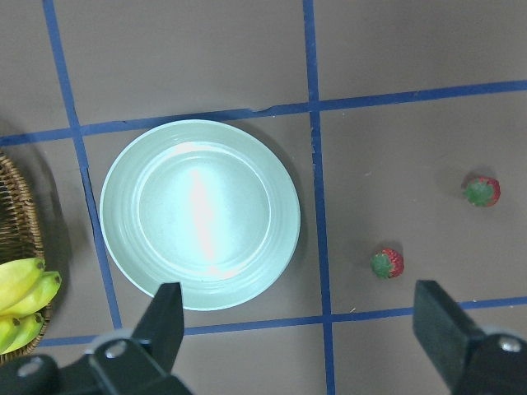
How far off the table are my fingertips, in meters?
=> 0.246
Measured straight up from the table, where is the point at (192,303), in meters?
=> 0.025
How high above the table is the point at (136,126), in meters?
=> 0.000
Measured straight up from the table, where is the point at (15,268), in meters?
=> 0.088
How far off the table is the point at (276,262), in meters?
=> 0.020
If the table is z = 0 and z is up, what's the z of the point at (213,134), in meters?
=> 0.016
